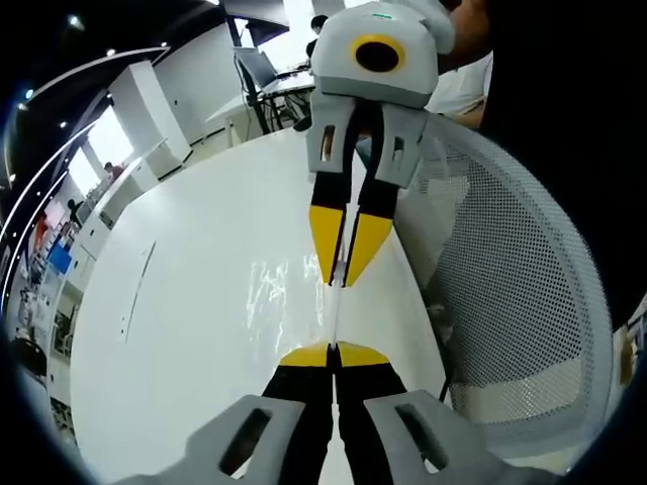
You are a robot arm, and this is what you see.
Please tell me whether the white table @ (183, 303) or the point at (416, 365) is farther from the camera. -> white table @ (183, 303)
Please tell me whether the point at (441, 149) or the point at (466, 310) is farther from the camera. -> point at (441, 149)
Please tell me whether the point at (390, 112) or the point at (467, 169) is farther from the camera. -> point at (467, 169)
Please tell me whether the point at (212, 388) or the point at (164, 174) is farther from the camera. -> point at (164, 174)
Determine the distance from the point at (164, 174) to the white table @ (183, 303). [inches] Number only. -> 160.2
